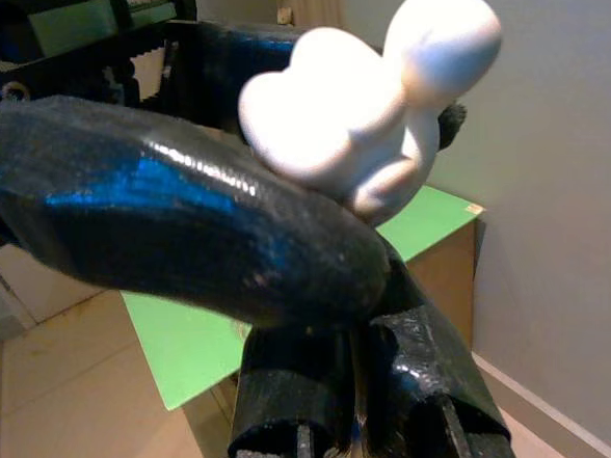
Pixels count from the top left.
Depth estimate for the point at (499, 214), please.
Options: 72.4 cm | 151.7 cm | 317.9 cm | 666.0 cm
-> 72.4 cm
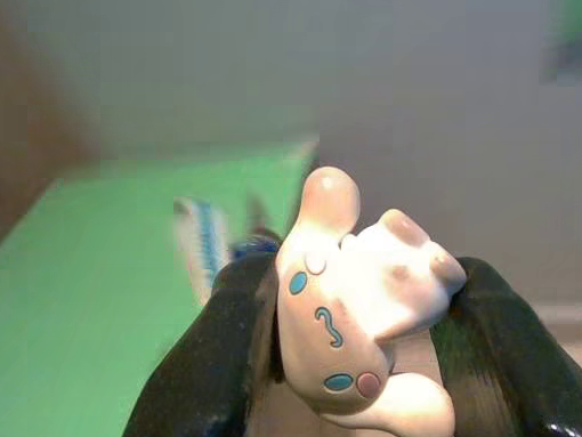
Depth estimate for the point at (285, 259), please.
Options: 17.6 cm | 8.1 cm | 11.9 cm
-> 8.1 cm
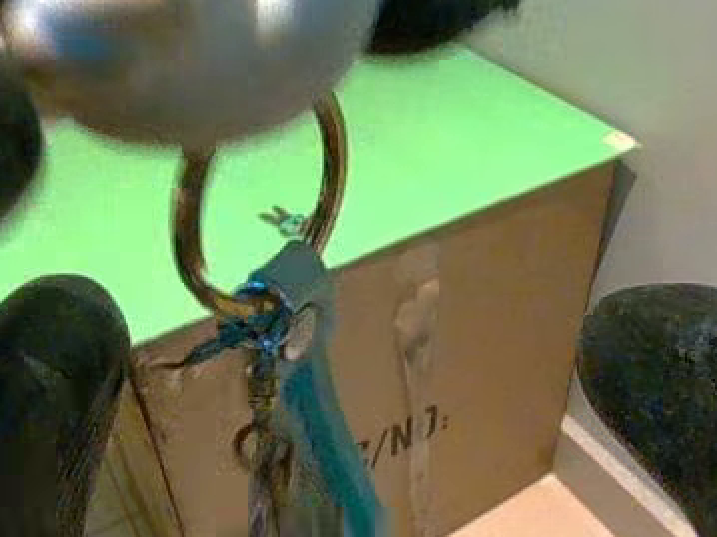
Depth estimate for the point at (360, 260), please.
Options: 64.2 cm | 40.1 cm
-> 64.2 cm
